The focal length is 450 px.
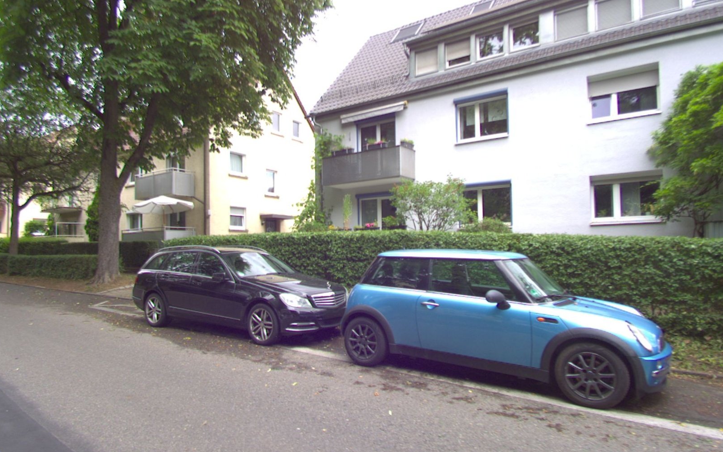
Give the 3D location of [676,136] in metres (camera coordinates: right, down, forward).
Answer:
(8.02, -2.22, 11.79)

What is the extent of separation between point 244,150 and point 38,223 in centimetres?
1774

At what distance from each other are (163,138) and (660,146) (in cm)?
1544

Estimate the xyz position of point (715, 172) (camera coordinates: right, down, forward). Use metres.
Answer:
(7.72, -1.13, 10.14)

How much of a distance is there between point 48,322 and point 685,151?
1550cm

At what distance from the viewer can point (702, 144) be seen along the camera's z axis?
34.4 ft

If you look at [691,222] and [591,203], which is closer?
[691,222]

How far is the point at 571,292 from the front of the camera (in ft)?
16.4

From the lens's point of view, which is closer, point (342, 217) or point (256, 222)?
point (342, 217)

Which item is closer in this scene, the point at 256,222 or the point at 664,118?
the point at 664,118

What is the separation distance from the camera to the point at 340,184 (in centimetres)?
1679

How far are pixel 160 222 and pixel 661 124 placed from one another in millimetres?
23217

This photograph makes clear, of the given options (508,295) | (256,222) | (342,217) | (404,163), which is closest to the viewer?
(508,295)

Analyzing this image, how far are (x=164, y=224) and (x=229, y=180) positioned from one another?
4012mm

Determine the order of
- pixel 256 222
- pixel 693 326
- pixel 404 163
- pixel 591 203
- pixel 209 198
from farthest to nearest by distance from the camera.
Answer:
pixel 256 222 → pixel 209 198 → pixel 404 163 → pixel 591 203 → pixel 693 326

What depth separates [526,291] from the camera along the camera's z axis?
4.55 meters

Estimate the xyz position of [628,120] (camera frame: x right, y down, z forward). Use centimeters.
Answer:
(743, -286, 1285)

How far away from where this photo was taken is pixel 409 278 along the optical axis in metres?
6.30

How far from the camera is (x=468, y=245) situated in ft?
24.9

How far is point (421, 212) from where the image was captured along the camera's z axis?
13.0 m

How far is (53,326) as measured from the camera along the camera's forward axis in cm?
825

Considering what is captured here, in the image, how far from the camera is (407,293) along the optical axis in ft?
17.0

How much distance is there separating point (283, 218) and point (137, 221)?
1054 centimetres
